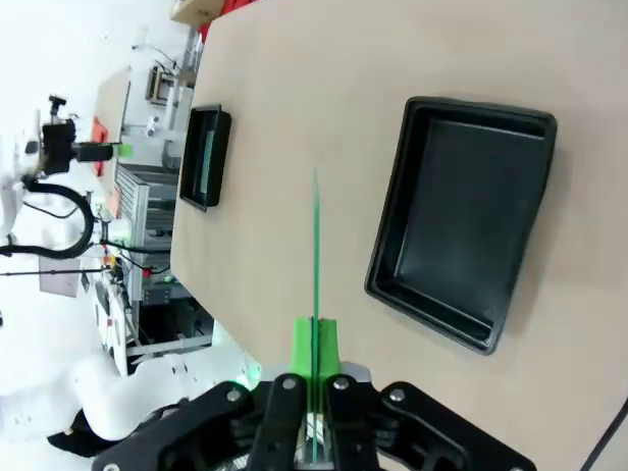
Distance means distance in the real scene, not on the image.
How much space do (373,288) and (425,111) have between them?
17.2 cm

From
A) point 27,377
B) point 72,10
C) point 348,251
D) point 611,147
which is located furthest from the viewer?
point 27,377

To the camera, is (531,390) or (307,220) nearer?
(531,390)

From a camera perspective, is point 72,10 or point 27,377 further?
point 27,377

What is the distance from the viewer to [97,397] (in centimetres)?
56.4

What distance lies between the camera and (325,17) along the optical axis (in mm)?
435

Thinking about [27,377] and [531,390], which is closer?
[531,390]

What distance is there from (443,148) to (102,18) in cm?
328.7

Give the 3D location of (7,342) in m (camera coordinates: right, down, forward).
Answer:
(-2.677, 0.918, 2.268)

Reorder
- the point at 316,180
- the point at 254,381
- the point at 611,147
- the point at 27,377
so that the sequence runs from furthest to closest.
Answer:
the point at 27,377 > the point at 254,381 > the point at 316,180 > the point at 611,147

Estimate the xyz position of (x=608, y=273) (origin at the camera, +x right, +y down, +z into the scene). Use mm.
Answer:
(217, 27, 205)

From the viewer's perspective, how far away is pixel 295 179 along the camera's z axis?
18.67 inches

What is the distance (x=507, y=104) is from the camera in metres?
0.267

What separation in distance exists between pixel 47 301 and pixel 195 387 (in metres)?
2.622

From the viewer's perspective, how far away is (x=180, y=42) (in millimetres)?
2828

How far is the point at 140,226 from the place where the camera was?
1615 mm

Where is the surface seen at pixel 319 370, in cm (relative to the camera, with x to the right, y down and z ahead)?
(0.2, 4.5, 11.5)

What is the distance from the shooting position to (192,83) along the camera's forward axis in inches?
81.42

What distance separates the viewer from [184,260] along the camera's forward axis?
758 mm

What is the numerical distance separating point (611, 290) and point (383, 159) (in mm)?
251

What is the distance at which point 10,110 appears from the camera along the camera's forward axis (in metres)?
2.122

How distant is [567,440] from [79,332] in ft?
11.421

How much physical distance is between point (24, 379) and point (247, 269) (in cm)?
347.0
